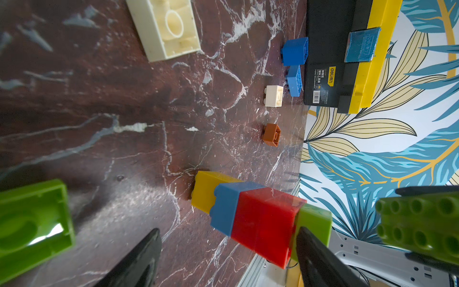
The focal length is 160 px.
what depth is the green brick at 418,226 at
102 millimeters
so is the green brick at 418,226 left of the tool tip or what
nope
